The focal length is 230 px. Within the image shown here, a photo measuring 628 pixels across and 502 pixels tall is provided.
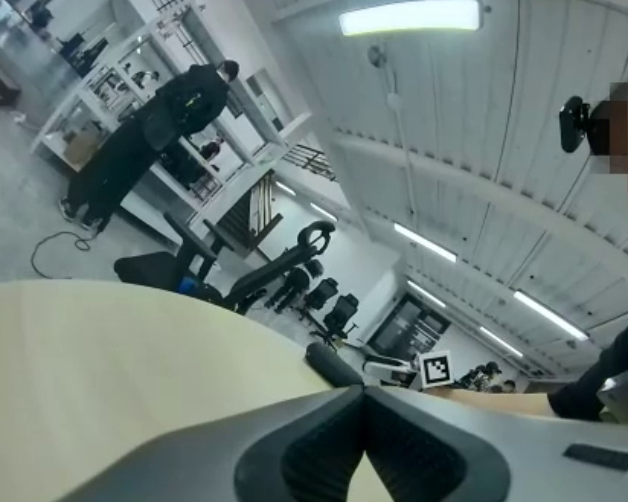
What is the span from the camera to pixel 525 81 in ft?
3.31

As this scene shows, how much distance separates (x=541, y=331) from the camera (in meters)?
2.88

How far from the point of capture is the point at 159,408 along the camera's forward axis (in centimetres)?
16.2

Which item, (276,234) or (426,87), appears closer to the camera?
(426,87)

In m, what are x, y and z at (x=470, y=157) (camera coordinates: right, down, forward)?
(1.580, -1.011, 1.974)

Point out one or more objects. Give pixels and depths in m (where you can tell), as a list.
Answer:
- marker cube (438, 373): 0.375 m
- pale tabletop (31, 373)

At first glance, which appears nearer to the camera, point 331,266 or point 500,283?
point 500,283

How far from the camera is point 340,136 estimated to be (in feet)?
11.27

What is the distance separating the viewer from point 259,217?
6.51 m

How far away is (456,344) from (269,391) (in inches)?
234.32

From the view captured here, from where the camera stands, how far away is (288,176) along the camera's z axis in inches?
255.98

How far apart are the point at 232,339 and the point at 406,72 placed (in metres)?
2.51

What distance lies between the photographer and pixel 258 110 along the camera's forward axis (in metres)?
2.44

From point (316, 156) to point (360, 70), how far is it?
481.5 cm

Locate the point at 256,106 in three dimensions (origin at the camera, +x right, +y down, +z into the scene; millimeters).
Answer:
(-668, -1593, 2356)

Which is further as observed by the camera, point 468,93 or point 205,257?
point 468,93

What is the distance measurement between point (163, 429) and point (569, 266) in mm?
3391

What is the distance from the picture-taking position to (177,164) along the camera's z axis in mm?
5007
